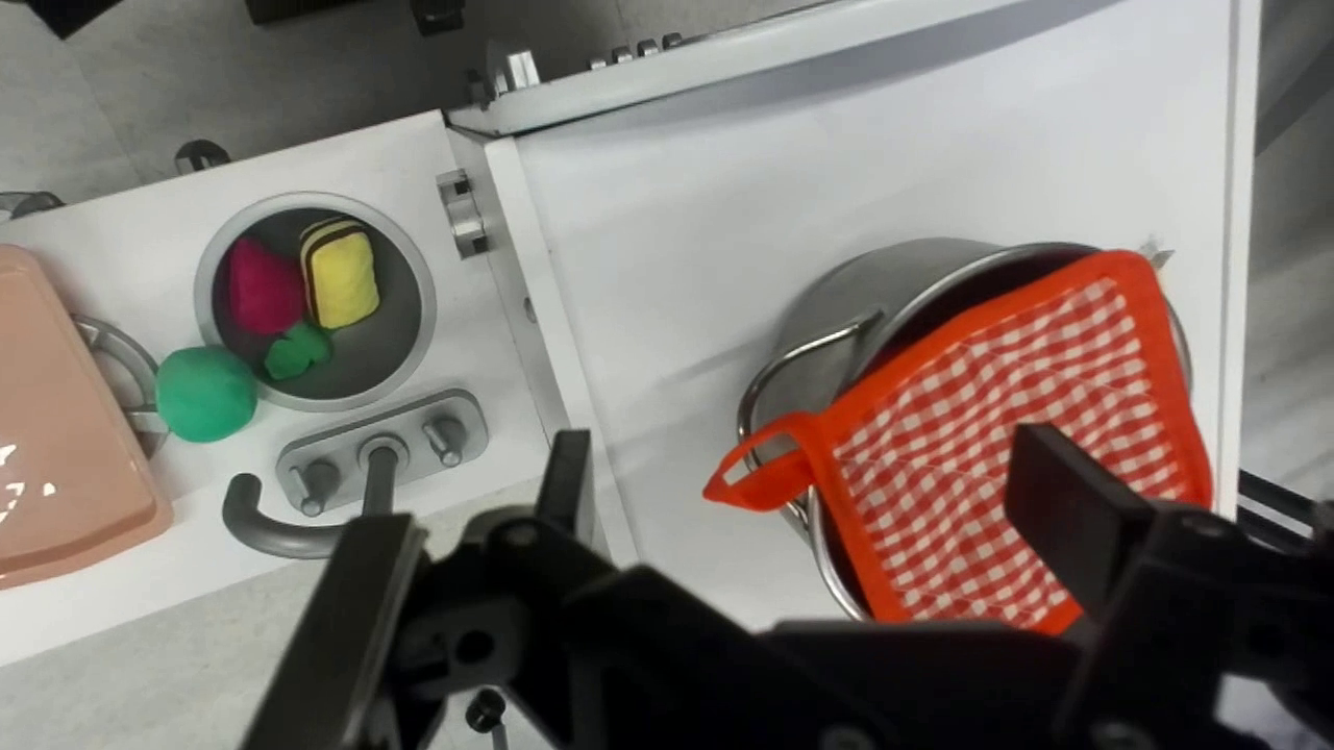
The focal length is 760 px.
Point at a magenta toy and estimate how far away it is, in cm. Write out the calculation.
Position in the image: (262, 293)
Edges: (243, 236), (298, 374)
Size in pixels = √((298 - 243)² + (374 - 236)²) = 149 px
Real size ≈ 11.0 cm
Distance from the camera = focal length · real size / size in pixels = 760 · 11.0 / 149 = 56.1 cm
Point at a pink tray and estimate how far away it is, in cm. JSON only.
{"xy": [62, 416], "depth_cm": 51.7}
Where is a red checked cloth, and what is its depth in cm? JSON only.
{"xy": [939, 470], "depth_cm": 20.5}
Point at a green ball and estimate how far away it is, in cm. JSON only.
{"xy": [204, 394], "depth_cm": 51.8}
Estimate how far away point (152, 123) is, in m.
0.904
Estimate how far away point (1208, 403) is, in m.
0.298
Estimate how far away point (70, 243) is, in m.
0.513
